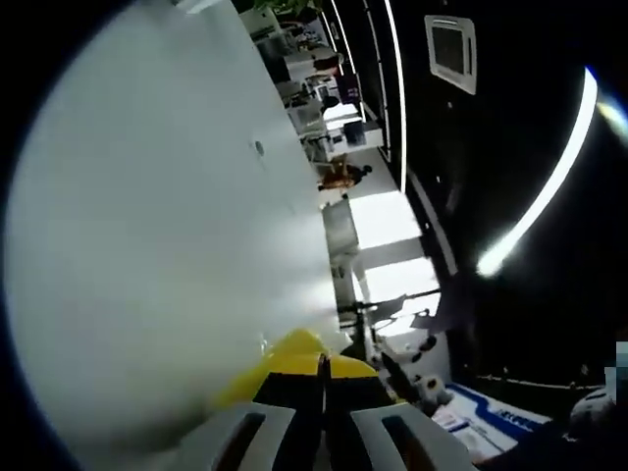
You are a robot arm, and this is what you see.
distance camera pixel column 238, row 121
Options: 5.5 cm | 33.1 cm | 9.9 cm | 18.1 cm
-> 33.1 cm
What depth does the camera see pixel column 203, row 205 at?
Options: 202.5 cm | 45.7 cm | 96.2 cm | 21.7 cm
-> 21.7 cm
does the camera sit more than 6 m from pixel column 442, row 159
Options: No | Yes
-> No
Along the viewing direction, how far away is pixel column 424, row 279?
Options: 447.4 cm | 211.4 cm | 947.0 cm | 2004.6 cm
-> 447.4 cm
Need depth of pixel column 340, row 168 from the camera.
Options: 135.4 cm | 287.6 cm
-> 287.6 cm
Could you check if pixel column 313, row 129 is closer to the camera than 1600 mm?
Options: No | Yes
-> No
